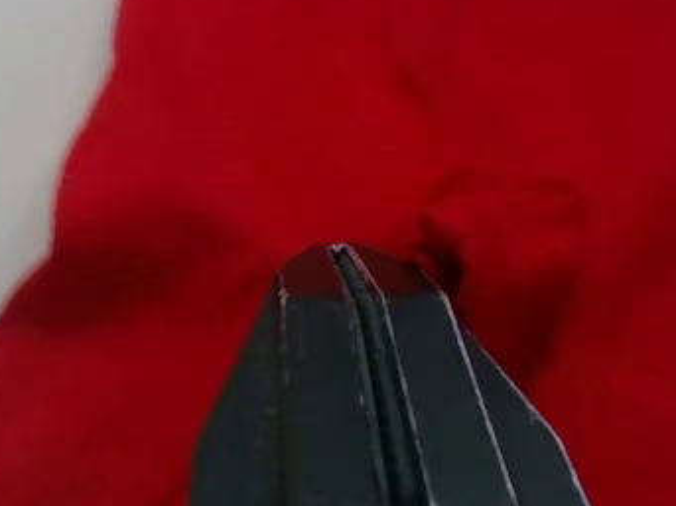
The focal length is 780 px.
[request] What's the distance to point (32, 451) from the camera position in mm?
[reply] roughly 89 mm
[request] Does point (42, 355) appear closer to the camera than point (454, 349) in this picture?
[reply] no
[request] What is the true 3D distance from point (32, 451) to point (50, 430) in mm?
[reply] roughly 3 mm
[request] Is point (75, 339) less than 50 mm away from where the picture was taken?
[reply] no
[request] Point (454, 349) is how far from point (75, 339) in mm?
[reply] roughly 51 mm
